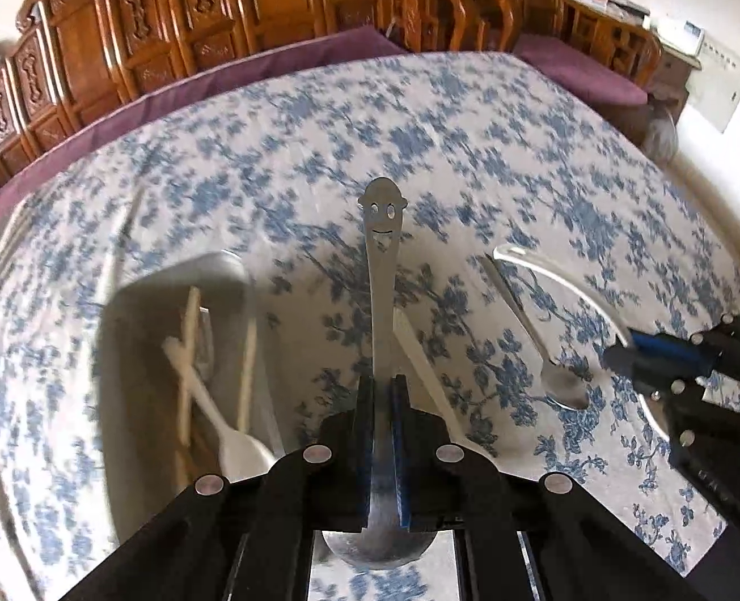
- Measure the surface at (469, 62) to the surface at (603, 152), straight line. Answer in cm. Just the number.
= 30.8
- From the camera's point of view, which is nearer: the surface at (469, 62) or the surface at (603, 152)?
= surface at (603, 152)
- Tell which is farther away: the surface at (258, 61) or the surface at (255, 264).
= surface at (258, 61)
- At what distance from the camera does the surface at (422, 516) appear? Answer in cm. Just the number.
= 6.5
- Compute the depth of the surface at (519, 397) in camera coordinates. Answer in cm. Just the number.
= 21.4
- Could you check if the surface at (349, 477) is closer to the camera than 9.6 centimeters?
= Yes
- If you measured straight from the surface at (519, 397) to the surface at (422, 516) with a ruler, what would you get? Answer in cm. Just the number.
= 17.5
